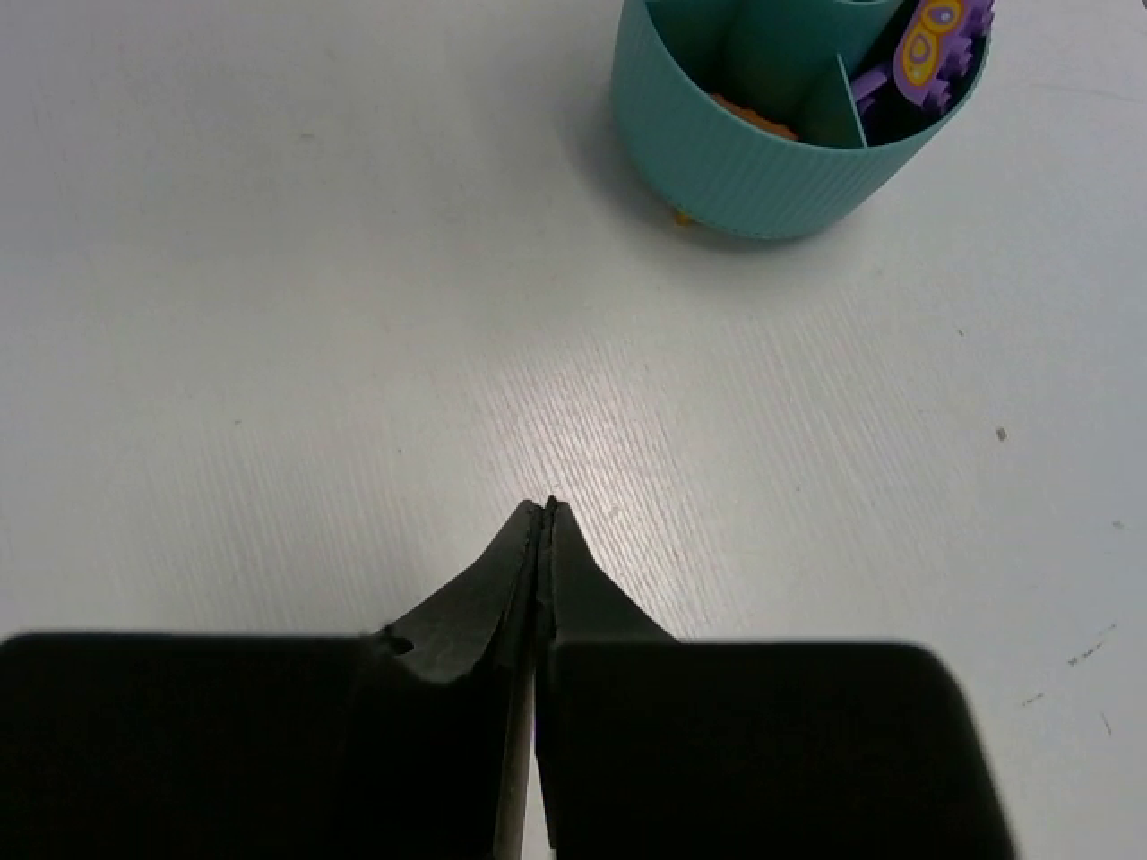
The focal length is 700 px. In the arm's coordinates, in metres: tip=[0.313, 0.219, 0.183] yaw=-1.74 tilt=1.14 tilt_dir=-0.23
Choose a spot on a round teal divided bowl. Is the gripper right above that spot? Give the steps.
Round teal divided bowl: pixel (742, 180)
Where the gripper would land: (505, 569)
Error right in the picture ≈ 0.087 m
Error up in the picture ≈ 0.153 m
Picture right, in the arm's axes = (cos(yaw), sin(yaw)) = (cos(-1.74), sin(-1.74)) = (-0.168, -0.986)
Picture up, in the arm's axes = (-sin(yaw), cos(yaw)) = (0.986, -0.168)
Move = error right × picture right + error up × picture up = 0.087 × (-0.168, -0.986) + 0.153 × (0.986, -0.168) = (0.136, -0.111) m
New position = tip + move = (0.313, 0.219) + (0.136, -0.111) = (0.449, 0.108) m
Length of the move = √(0.136² + (-0.111)²) = 0.176 m
Lined up (within 0.02 m)? 0.176 ≥ 0.02, so no
